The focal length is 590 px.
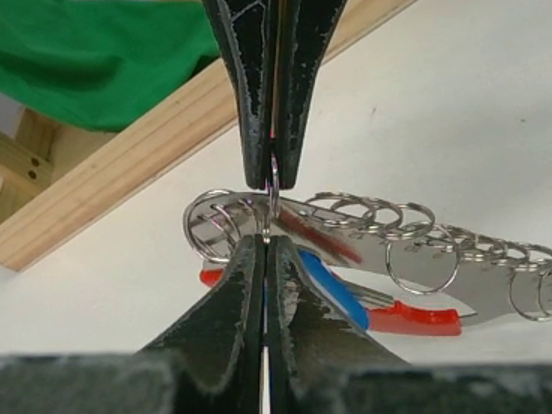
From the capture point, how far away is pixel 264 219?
0.542 feet

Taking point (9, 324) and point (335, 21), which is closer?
point (335, 21)

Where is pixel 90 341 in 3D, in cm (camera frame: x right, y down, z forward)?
(-14.7, 10.6, 47.2)

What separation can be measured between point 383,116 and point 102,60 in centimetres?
33.4

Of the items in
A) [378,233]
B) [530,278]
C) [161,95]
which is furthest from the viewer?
[161,95]

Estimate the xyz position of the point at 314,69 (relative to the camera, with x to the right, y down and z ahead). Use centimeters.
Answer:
(0.9, -3.3, 13.7)

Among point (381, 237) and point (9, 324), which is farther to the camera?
point (9, 324)

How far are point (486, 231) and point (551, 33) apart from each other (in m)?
0.14

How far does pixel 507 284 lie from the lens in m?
0.20

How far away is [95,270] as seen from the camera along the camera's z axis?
1.714 ft

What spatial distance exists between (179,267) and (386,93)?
7.89 inches

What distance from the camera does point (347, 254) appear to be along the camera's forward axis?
17.8cm

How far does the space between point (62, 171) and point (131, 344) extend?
0.30 metres

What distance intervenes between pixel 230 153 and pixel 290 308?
39.6cm

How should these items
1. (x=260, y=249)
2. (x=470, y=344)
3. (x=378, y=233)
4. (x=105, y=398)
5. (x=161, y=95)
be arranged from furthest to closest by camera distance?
1. (x=161, y=95)
2. (x=470, y=344)
3. (x=378, y=233)
4. (x=260, y=249)
5. (x=105, y=398)

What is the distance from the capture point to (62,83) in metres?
0.54

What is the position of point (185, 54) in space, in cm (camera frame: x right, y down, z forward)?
(-9.0, -15.2, 57.4)

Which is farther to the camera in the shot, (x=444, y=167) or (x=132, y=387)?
(x=444, y=167)

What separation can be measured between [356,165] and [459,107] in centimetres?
7.5

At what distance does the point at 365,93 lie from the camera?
41.8 cm

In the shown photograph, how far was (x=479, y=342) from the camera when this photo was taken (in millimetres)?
276

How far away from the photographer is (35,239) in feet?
1.89

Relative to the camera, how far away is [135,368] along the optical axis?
3.4 centimetres
